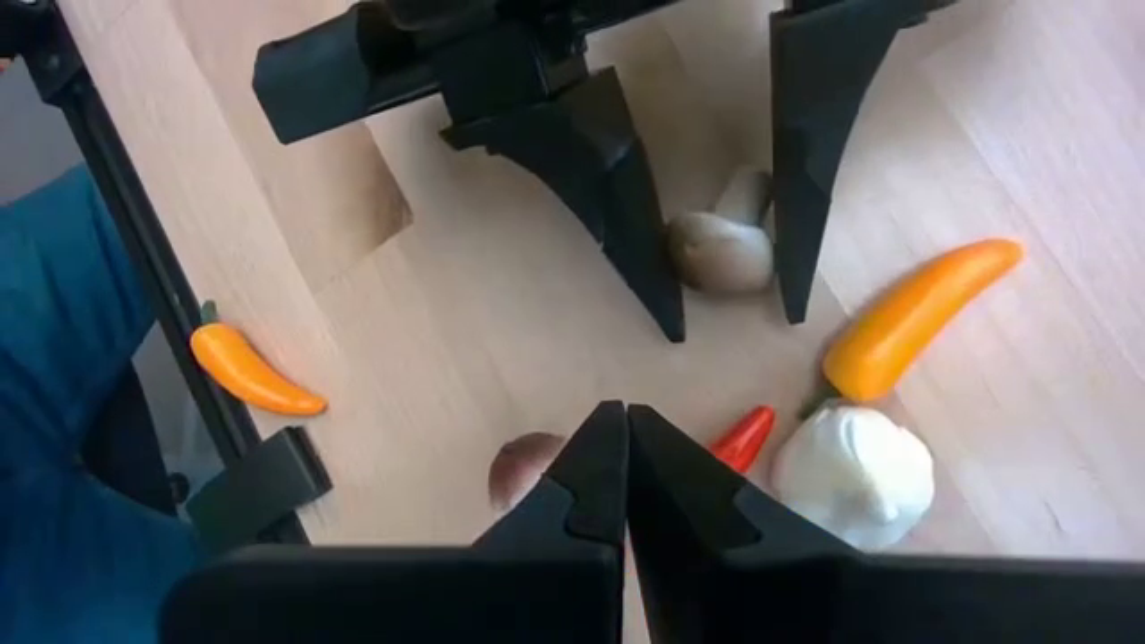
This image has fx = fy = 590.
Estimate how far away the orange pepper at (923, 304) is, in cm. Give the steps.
True span ~ 5.1 cm
Edges: (838, 390), (988, 240)
Apparent span = sqrt((988 - 838)**2 + (390 - 240)**2) = 212 px
Depth = focal length * true span / apparent span = 590 * 5.1 / 212 = 14.2 cm
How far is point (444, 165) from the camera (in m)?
0.18
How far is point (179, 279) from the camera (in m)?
0.21
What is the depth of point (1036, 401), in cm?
14.1
